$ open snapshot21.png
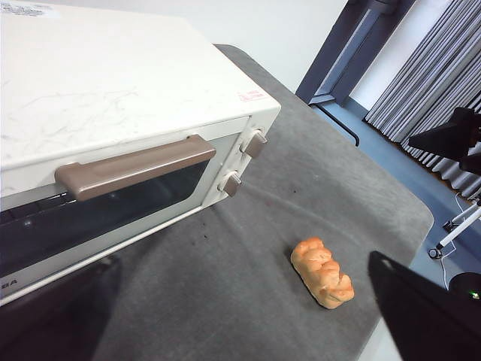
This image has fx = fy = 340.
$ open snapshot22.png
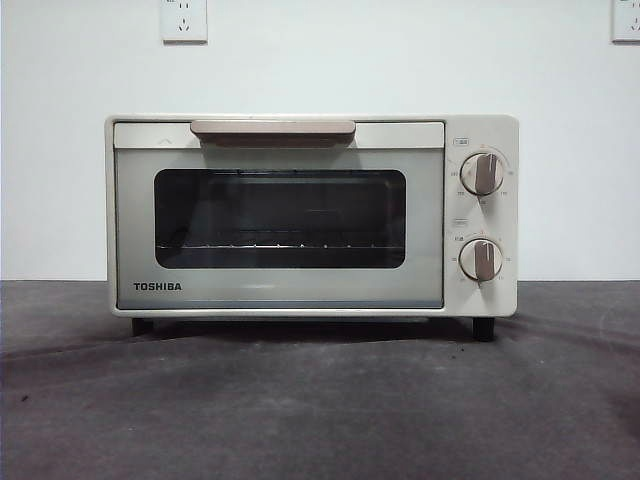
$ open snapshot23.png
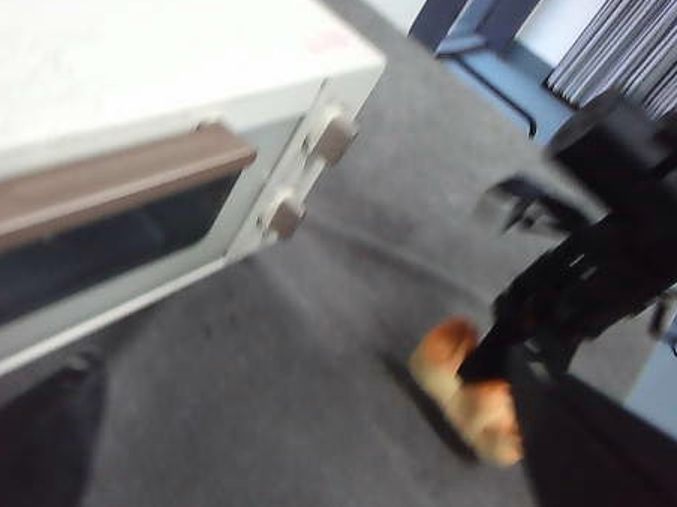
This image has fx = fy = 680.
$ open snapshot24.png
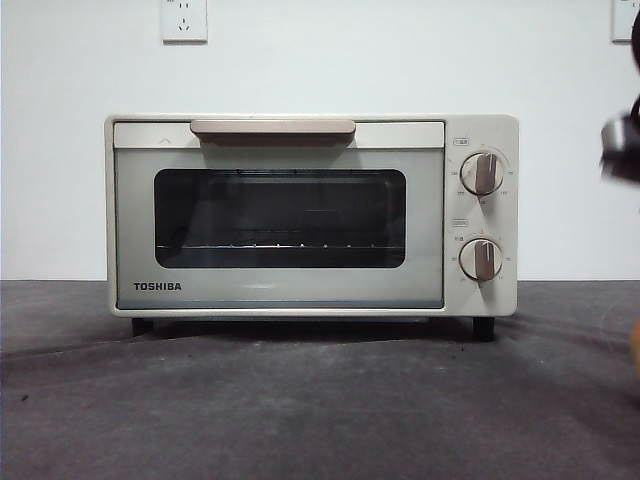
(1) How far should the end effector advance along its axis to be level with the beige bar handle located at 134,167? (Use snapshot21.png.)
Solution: 14.0 cm forward.
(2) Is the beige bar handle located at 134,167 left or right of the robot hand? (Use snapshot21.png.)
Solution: Left!
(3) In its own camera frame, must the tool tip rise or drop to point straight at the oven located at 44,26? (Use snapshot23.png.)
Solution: Shift up.
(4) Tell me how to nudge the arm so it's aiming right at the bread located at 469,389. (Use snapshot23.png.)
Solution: The offset is 11.1 cm right and 21.3 cm down.
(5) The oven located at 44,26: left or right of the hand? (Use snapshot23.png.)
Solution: Left, as far as I can tell.
